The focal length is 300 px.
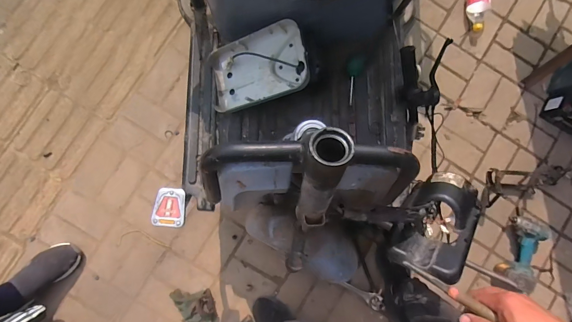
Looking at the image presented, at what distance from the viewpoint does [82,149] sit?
1032mm

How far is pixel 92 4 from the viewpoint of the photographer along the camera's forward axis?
106.1 centimetres

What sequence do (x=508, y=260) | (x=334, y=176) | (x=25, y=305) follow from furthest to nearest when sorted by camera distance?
(x=508, y=260)
(x=25, y=305)
(x=334, y=176)

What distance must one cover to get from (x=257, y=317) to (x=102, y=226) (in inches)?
23.79

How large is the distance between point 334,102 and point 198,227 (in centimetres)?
62.1

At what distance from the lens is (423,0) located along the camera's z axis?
3.678 feet

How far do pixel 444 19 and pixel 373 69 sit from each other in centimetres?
56.7

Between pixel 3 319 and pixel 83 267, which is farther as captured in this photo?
pixel 83 267

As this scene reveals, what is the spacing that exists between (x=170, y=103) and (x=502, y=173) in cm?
117.9

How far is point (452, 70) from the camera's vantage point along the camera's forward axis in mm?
1126

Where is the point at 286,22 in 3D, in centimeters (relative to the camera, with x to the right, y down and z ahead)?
(0.1, -31.5, 69.1)

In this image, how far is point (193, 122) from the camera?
768 mm

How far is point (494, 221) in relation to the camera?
1.10 metres

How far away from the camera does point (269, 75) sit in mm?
729

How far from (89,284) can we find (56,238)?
0.618 ft

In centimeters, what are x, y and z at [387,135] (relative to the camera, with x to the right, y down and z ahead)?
(26.3, -6.7, 78.5)

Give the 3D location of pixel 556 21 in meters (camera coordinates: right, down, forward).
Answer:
(1.002, -0.516, 1.127)

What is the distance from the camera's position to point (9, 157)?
1026mm

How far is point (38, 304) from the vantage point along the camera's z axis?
3.176ft

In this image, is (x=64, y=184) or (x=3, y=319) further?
(x=64, y=184)

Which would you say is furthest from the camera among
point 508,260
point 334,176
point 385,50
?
point 508,260

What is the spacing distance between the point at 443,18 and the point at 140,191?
49.38 inches
